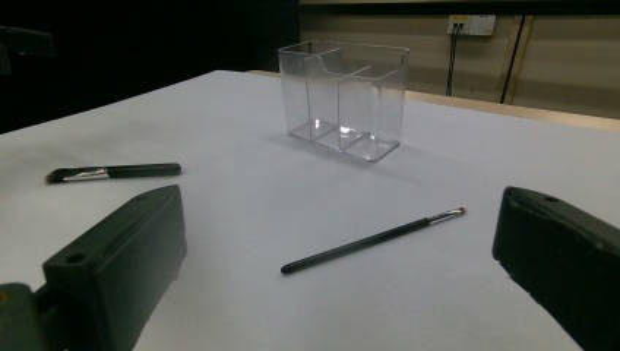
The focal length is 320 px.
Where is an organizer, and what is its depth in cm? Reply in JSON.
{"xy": [342, 78], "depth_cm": 29.6}
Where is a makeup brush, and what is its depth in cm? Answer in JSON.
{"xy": [85, 173], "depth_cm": 32.7}
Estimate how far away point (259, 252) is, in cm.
22.7
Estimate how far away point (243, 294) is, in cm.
19.7
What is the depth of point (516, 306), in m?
0.176
